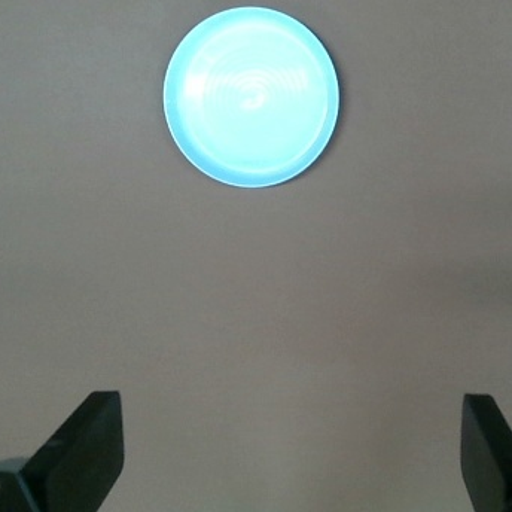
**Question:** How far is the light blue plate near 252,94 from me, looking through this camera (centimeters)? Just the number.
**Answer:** 61.0

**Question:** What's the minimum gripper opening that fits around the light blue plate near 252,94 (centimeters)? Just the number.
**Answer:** 18.7

